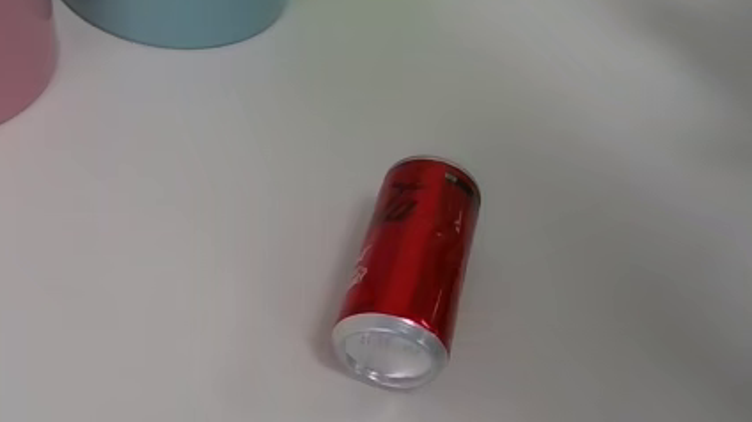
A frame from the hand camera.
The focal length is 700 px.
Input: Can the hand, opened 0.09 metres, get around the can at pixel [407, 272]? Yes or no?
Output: Yes
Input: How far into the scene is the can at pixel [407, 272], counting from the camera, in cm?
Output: 29.8 centimetres
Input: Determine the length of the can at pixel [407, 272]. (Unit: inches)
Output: 4.4 inches
